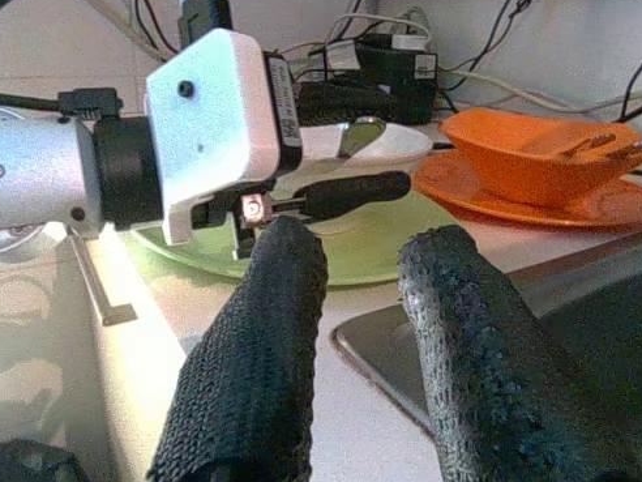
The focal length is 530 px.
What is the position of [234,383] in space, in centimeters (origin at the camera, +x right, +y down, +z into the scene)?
(-1.0, 1.7, 6.4)

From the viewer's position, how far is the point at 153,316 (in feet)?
0.98

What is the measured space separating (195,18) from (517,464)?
0.18 metres

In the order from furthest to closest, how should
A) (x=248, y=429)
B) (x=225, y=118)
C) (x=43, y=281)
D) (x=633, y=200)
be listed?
(x=43, y=281) → (x=633, y=200) → (x=225, y=118) → (x=248, y=429)

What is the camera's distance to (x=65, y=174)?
19.5 centimetres

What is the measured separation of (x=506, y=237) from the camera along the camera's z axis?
1.273 ft

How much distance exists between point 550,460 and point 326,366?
188 mm

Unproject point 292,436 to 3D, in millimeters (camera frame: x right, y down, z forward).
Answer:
(-3, 23, 63)

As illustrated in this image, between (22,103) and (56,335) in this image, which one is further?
(56,335)

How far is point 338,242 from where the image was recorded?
0.35m

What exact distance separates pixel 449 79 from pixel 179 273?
574 mm

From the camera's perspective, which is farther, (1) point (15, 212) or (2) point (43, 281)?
(2) point (43, 281)

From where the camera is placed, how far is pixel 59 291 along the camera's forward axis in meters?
0.83

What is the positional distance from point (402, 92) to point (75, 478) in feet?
2.61

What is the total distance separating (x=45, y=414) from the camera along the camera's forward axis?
0.89 m

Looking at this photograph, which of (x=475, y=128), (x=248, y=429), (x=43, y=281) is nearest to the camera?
(x=248, y=429)

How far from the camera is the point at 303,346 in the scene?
0.07m

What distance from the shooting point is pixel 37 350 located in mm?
844

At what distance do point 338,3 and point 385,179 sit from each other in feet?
2.22

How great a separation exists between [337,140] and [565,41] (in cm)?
49.0

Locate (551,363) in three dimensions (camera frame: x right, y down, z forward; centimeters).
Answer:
(2.9, 1.5, 6.6)

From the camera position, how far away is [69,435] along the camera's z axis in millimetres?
919
